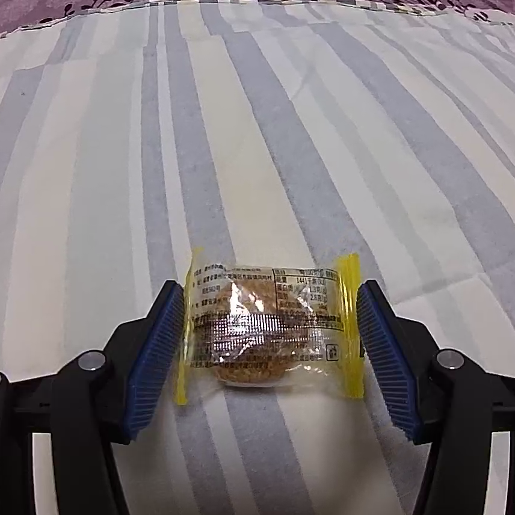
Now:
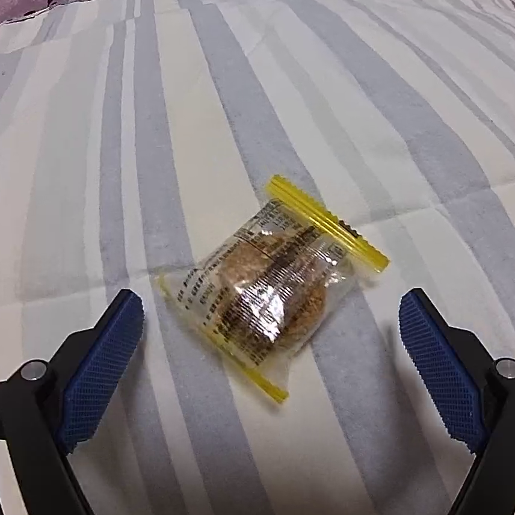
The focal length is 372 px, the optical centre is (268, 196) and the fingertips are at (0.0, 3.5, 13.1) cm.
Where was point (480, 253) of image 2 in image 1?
out of view
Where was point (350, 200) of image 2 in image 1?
[403, 270]
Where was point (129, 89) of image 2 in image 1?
[168, 130]
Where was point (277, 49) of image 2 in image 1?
[320, 94]
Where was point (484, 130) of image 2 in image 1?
out of view
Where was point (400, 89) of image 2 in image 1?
[446, 148]
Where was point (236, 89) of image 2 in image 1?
[285, 141]
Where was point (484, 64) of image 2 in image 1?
out of view
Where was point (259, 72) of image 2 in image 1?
[306, 121]
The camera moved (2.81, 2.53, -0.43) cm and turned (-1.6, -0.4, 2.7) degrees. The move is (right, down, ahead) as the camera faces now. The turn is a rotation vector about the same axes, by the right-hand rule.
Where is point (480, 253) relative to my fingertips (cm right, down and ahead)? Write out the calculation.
In image 1: out of view, so can't triangulate
Estimated depth ~ 14.8 cm
Right of the camera ~ 9.7 cm
Down from the camera ~ 2.6 cm
Offset = (right, down, depth) - fingertips = (9.7, 2.6, 14.8) - (0.0, 3.5, 13.1) = (9.7, -0.9, 1.7) cm
Is that point where the fingertips would close? no
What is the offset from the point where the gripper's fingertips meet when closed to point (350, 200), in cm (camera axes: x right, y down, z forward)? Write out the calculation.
In image 1: (403, 270)
Lens distortion: too large to triangulate
Estimated depth ~ 16.3 cm
Right of the camera = (x - centre x) * depth / focal length = (350 - 268) * 16.3 / 372 = 3.6 cm
Down from the camera = (y - centre y) * depth / focal length = (200 - 196) * 16.3 / 372 = 0.2 cm
Offset = (right, down, depth) - fingertips = (3.6, 0.2, 16.3) - (0.0, 3.5, 13.1) = (3.6, -3.3, 3.2) cm
Is that point where the fingertips would close? no
